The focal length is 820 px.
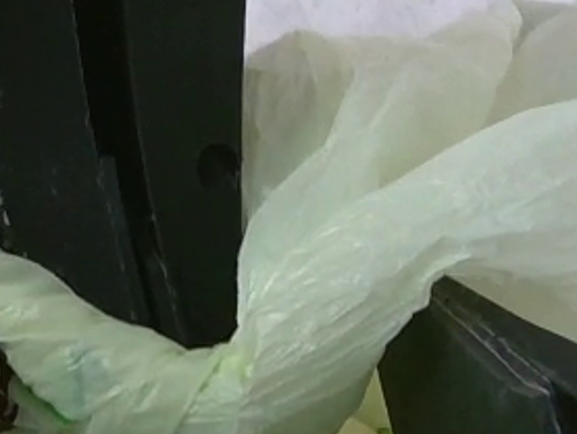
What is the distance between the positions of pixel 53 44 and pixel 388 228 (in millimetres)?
63

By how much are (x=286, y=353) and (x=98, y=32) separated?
0.056 meters

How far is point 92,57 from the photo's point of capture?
12.3 cm

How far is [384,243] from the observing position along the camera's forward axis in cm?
13.8

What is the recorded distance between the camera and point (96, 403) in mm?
121

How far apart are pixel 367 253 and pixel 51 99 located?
5.6 centimetres

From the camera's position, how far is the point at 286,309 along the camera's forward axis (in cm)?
12.9

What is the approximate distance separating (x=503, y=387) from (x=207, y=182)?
5.7 cm

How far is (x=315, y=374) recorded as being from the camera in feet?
0.415

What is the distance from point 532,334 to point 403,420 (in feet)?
0.120

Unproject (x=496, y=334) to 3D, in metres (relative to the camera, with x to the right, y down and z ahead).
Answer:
(0.025, 0.014, 0.106)

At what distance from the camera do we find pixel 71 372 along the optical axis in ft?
0.394

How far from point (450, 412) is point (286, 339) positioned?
26mm

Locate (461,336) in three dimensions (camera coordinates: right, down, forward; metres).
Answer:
(0.021, 0.015, 0.109)

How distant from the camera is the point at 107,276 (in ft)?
0.421

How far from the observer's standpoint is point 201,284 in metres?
0.135

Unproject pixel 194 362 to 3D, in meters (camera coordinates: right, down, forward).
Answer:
(-0.015, 0.022, 0.126)

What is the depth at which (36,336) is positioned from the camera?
11.9 centimetres
